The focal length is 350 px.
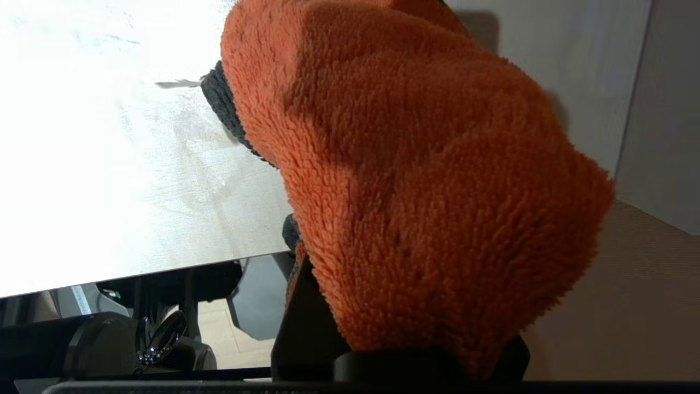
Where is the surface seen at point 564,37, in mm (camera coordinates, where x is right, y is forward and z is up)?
(118, 193, 89)

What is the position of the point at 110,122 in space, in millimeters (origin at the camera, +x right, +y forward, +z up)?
(-125, 182, 40)

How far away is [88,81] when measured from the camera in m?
0.174

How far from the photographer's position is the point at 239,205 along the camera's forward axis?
0.683 feet

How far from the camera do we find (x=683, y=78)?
0.179m

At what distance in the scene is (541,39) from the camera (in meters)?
0.192

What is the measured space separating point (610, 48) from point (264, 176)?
211 millimetres

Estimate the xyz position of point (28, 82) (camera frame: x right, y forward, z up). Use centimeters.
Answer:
(-15.8, 17.1, 5.7)

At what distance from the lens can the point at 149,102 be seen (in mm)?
181

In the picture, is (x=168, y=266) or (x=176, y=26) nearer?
(x=176, y=26)

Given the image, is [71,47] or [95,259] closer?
[71,47]

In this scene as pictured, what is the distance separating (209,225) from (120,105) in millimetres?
79

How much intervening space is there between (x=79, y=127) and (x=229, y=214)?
0.088 metres

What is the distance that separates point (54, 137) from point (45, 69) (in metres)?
0.034

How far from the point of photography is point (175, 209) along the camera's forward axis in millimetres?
204

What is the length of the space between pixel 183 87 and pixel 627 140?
26.2cm

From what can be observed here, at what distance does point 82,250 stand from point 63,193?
1.41 inches

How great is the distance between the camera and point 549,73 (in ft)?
0.657

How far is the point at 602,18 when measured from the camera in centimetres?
19.2

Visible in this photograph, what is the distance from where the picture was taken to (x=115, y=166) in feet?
0.626
